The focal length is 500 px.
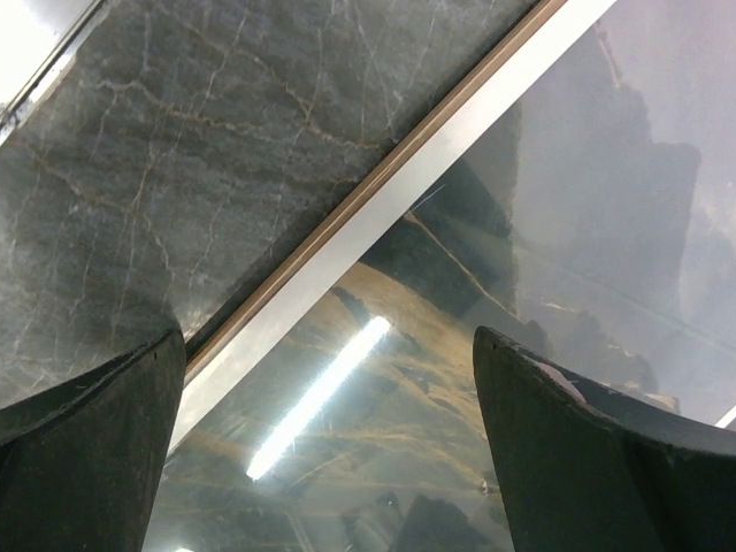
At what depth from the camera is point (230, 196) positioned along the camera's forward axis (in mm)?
137

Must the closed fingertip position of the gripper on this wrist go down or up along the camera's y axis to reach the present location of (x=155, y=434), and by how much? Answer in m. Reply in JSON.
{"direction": "down", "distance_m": 0.020}

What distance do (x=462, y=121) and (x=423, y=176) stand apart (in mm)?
21

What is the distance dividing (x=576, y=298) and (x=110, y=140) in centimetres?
18.6

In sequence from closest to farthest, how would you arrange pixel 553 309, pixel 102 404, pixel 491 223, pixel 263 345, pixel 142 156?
pixel 102 404 → pixel 142 156 → pixel 263 345 → pixel 491 223 → pixel 553 309

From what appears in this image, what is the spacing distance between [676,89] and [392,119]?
120 millimetres

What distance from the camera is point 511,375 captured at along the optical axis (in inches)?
4.66

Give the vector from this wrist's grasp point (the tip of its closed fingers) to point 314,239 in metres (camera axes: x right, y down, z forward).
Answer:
(-0.004, -0.030, 0.005)

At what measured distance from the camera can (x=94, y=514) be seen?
0.089 m

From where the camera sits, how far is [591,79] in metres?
0.175

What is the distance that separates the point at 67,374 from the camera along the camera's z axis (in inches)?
5.38

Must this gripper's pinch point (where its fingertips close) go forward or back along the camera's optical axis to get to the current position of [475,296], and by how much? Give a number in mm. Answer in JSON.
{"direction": "forward", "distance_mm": 42}

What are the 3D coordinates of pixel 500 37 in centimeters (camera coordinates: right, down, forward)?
(4.1, -7.3, 15.6)

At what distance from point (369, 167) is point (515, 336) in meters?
0.101

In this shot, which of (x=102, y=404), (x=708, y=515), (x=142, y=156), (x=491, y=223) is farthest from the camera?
(x=491, y=223)

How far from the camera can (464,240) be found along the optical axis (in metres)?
0.178

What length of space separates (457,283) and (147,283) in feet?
0.347

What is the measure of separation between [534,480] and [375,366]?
0.277ft

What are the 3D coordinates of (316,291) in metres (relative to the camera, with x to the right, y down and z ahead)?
(-0.017, 0.005, 0.160)

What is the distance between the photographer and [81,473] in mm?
84

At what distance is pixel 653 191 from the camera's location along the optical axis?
0.211 m

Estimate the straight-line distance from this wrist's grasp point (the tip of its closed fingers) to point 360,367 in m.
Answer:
0.036

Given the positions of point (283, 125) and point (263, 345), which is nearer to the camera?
point (283, 125)

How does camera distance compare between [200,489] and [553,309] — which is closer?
[200,489]

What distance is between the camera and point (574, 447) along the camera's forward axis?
0.089m

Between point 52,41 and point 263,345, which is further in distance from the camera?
point 263,345

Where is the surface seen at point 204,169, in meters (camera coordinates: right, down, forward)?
(-0.044, -0.029, 0.132)
